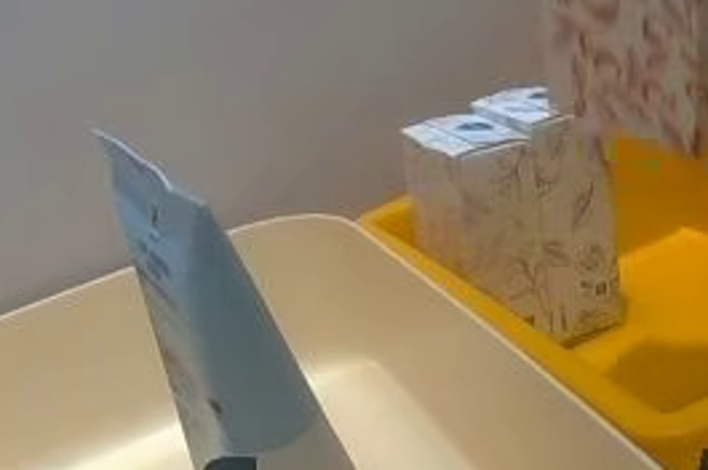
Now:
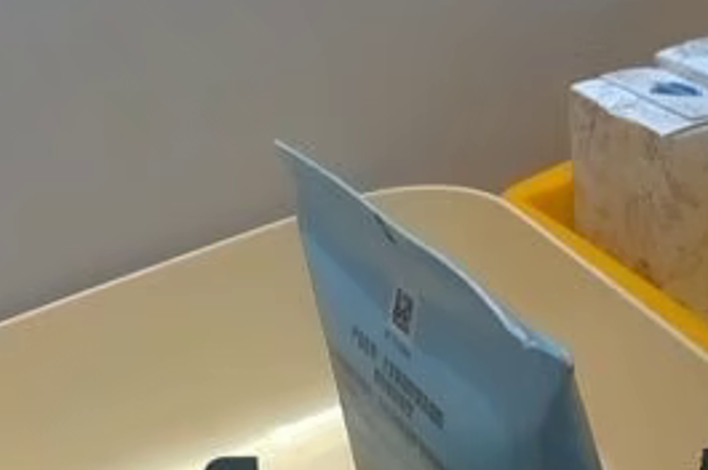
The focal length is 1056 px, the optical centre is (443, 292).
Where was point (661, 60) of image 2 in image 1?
[473, 107]
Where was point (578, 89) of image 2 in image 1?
[406, 132]
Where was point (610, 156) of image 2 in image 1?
[428, 181]
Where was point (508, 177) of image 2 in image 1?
[362, 207]
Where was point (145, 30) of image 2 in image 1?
[66, 101]
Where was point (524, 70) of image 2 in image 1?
[377, 124]
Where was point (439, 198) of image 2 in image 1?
[306, 225]
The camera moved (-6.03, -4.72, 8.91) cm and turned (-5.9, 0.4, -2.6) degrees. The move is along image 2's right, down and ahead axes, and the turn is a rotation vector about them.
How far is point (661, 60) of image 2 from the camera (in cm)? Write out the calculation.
Match in image 1: (473, 107)
Lens distortion: small
Corrected for the turn = (473, 107) rotated by (5.9, -0.4, 2.6) degrees = (477, -6)
Shift in x = 477 - 661 = -184 px
Pixels from centre = 477 - 443 = 34 px
Depth = (focal length · move right - pixels from centre · move ahead) / shift = (1056 · (-6.03) - 34 · 8.91) / (-184) = (-6367.68 - 302.94) / (-184) = -6670.62 / (-184) = 36.3 cm
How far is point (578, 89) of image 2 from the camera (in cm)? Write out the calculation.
Match in image 1: (406, 132)
Lens distortion: small
Corrected for the turn = (406, 132) rotated by (5.9, -0.4, 2.6) degrees = (408, 17)
Shift in x = 408 - 578 = -170 px
Pixels from centre = 408 - 443 = -35 px
Depth = (focal length · move right - pixels from centre · move ahead) / shift = (1056 · (-6.03) - (-35) · 8.91) / (-170) = (-6367.68 - (-311.85)) / (-170) = -6055.83 / (-170) = 35.6 cm
